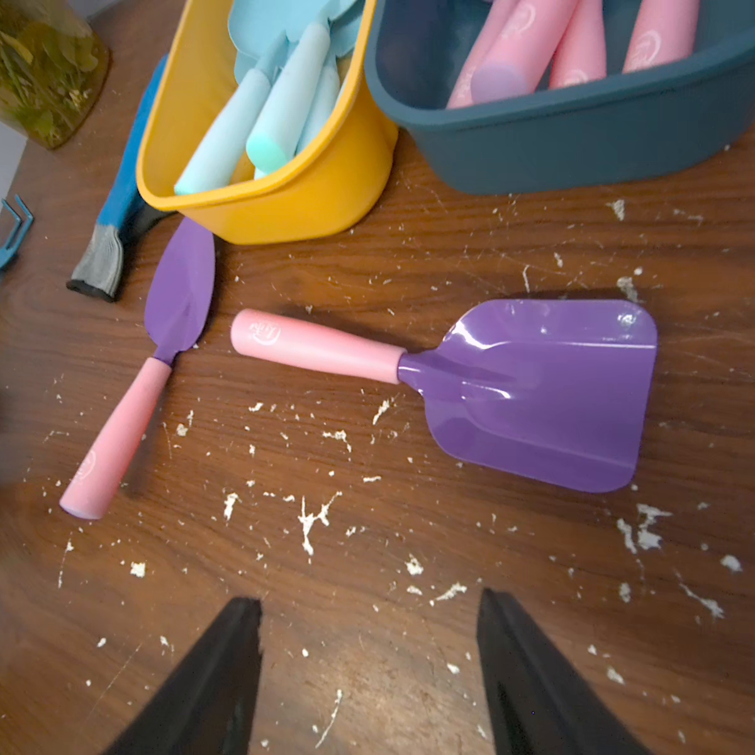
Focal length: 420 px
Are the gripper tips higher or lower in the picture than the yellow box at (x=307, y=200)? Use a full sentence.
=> The gripper tips are lower in the picture.
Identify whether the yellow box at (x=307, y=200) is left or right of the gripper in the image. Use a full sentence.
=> Aligning the TCP with the yellow box at (x=307, y=200) requires a shift to the left.
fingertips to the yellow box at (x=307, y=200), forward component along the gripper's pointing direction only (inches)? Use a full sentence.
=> In the gripper's forward direction, the gap from the tips to the yellow box at (x=307, y=200) measures 7.0 inches.
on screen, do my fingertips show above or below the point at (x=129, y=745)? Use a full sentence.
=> The fingertips appear above the point at (x=129, y=745) in the photo.
